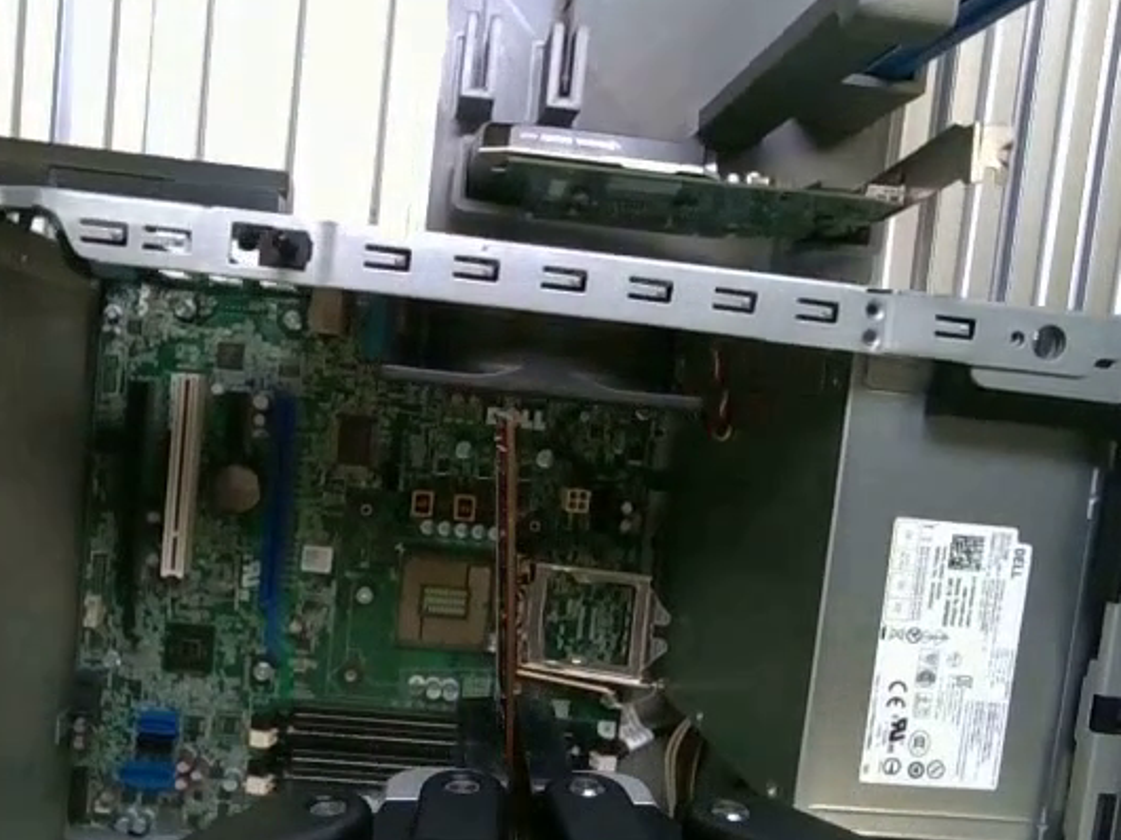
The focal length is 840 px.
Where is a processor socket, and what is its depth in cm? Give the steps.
Pixel: (585, 615)
Edges: (581, 679), (592, 567)
Size in pixels = sqrt((592 - 581)^2 + (679 - 567)^2) = 113 px
True size ≈ 4.8 cm
Distance from the camera = focal length * true size / size in pixels = 840 * 4.8 / 113 = 35.7 cm
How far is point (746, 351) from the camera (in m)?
0.295
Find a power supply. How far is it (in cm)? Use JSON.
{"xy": [955, 630], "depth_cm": 23.9}
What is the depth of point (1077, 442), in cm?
23.6
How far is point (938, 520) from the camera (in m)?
0.236
